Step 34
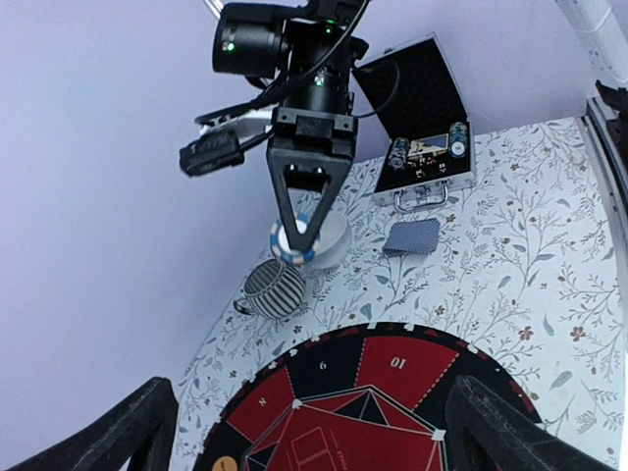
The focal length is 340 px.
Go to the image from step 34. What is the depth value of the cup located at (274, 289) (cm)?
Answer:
About 53.3 cm
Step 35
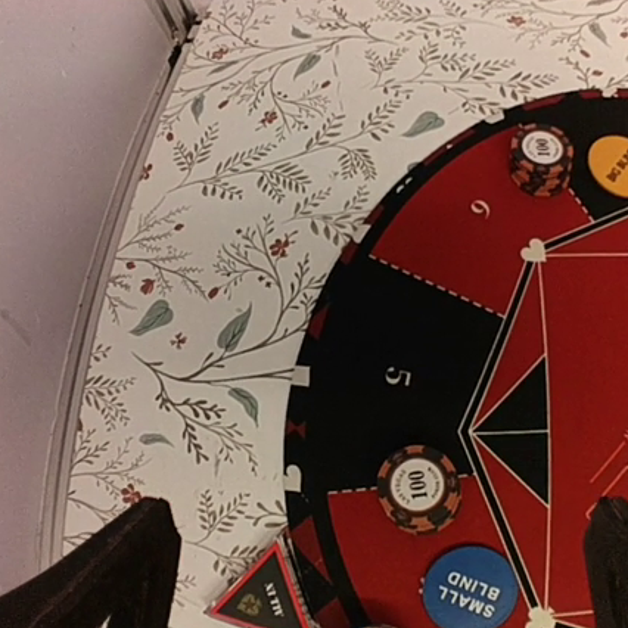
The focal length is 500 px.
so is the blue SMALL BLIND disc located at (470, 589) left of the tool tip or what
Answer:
Nope
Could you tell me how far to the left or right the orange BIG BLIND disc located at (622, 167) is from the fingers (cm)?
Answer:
16.0 cm right
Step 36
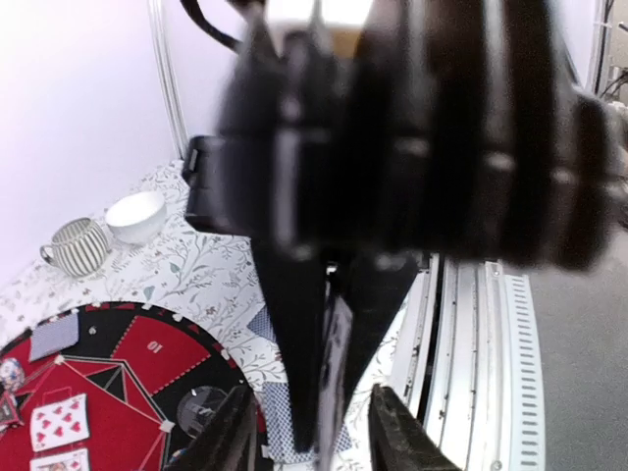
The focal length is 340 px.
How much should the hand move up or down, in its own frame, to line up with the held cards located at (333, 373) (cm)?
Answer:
1.3 cm up
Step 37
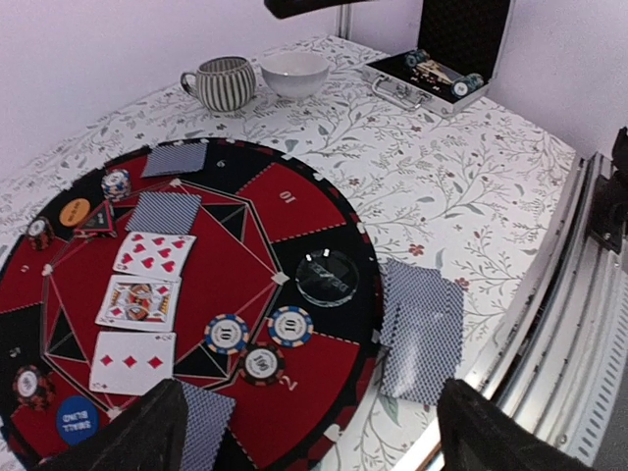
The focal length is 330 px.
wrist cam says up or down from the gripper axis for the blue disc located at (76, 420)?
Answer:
Down
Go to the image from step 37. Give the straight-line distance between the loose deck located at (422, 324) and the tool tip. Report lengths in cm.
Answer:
About 21.0 cm
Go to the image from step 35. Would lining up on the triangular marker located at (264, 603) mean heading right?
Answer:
Nope
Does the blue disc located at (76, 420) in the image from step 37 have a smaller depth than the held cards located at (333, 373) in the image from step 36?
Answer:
Nope
